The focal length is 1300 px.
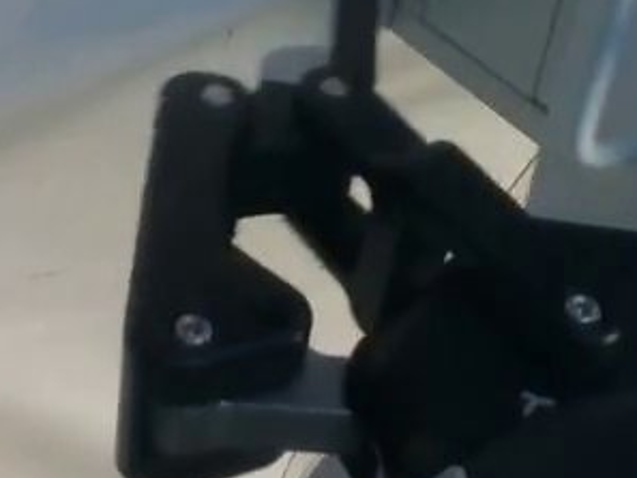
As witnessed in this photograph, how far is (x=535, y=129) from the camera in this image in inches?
22.23

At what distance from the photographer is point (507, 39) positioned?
0.560 metres

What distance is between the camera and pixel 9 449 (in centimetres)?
63.0

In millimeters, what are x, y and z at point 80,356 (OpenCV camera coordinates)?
(-111, 55, 622)

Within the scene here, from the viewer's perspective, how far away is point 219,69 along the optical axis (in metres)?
0.570

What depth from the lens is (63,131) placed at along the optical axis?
21.17 inches

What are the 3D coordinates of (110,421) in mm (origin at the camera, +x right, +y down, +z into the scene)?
(-104, 91, 663)

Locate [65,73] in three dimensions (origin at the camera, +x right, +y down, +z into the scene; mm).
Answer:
(-99, -65, 521)

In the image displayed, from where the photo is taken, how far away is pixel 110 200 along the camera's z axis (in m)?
0.575

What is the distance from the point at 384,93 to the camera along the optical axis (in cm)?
63.6

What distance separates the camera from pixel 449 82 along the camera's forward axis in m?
0.662

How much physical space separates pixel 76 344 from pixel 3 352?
36 millimetres

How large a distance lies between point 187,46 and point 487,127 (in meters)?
0.209

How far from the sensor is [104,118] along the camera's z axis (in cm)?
54.6
